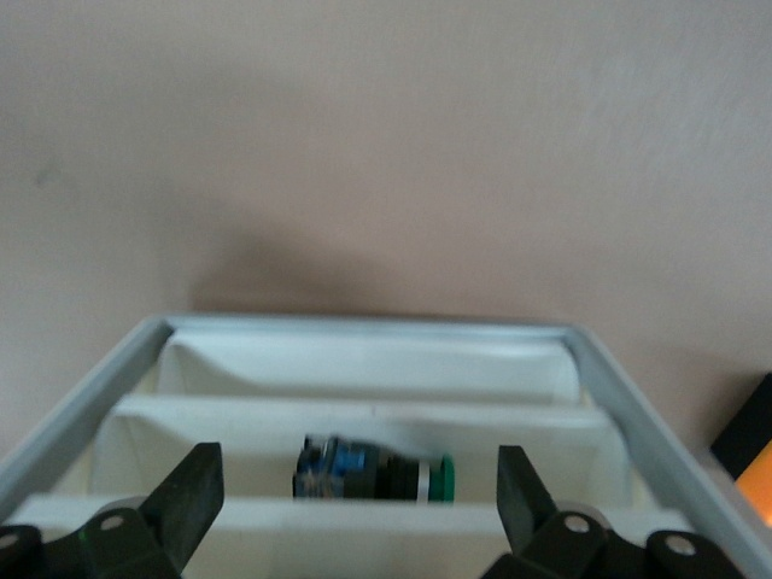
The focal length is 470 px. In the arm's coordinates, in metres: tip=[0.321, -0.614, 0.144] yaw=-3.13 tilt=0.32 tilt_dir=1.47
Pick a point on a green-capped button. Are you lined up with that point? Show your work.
Green-capped button: at (373, 474)
Spot straight below the gripper: (382, 297)
Gap right in the image ≈ 0.000 m
Gap up in the image ≈ -0.044 m
Image right, in the arm's axes = (cos(yaw), sin(yaw)) = (cos(-3.13), sin(-3.13)) = (-1.000, -0.012)
Image up, in the arm's axes = (-sin(yaw), cos(yaw)) = (0.012, -1.000)
Move = gap right × image right + gap up × image up = 0.000 × (-1.000, -0.012) + (-0.044) × (0.012, -1.000) = (-0.001, 0.044) m
Target = tip + move = (0.321, -0.614) + (-0.001, 0.044) = (0.320, -0.570) m
Distance to move = √((-0.001)² + 0.044²) = 0.044 m
Lined up (within 0.02 m)? 0.044 ≥ 0.02, so no
